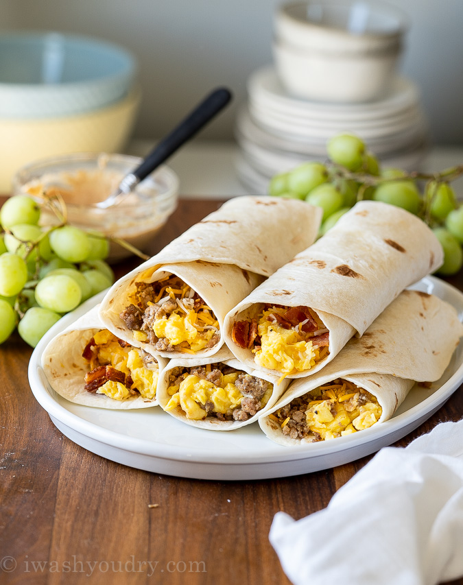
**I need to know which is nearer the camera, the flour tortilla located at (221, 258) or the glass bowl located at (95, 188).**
the flour tortilla

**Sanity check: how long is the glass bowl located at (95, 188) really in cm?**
13.2cm

